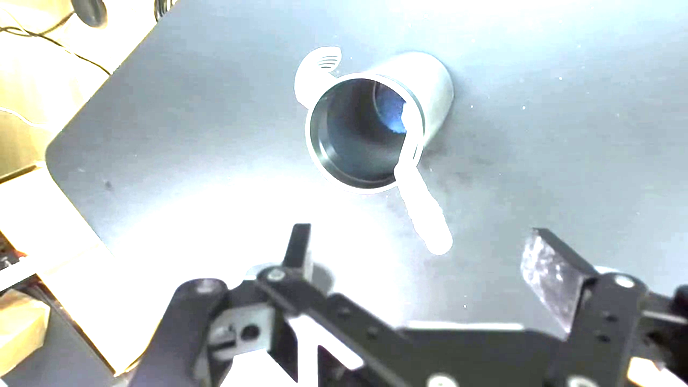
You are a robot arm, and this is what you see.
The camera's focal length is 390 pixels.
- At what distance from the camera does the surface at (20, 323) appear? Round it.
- 1.3 meters.
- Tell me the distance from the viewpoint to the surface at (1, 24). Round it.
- 1.7 meters.
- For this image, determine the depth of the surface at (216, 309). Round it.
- 0.1 meters.
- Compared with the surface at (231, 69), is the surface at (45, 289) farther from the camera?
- Yes.
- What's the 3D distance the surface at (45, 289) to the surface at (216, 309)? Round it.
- 1.6 meters.
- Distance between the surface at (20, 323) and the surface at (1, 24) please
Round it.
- 1.3 meters.
